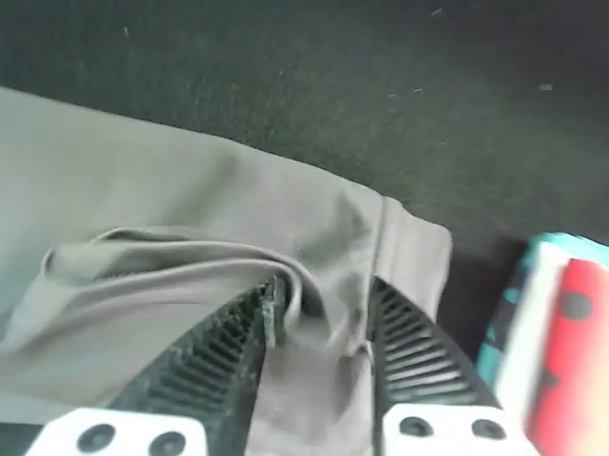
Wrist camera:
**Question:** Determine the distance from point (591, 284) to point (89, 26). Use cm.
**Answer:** About 19.9 cm

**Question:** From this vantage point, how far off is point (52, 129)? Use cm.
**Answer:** About 14.9 cm

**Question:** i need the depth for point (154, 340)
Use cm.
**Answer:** About 14.4 cm

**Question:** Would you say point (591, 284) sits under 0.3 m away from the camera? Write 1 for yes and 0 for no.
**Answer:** 1

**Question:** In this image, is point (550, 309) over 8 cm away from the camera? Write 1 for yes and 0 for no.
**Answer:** 1

